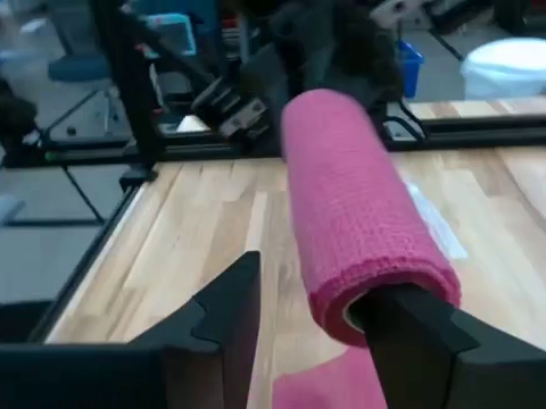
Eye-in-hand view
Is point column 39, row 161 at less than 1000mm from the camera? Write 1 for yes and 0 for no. 1
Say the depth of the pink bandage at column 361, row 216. 94mm
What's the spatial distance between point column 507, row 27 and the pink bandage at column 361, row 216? 4070mm
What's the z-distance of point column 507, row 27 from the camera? 3219mm
